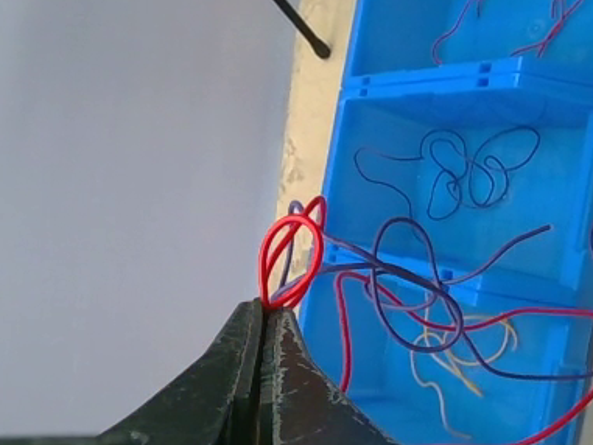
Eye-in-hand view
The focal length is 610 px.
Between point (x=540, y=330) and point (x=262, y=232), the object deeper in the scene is point (x=262, y=232).
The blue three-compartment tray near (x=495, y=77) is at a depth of 43cm.
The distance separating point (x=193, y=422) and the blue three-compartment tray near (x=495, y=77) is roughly 40cm.
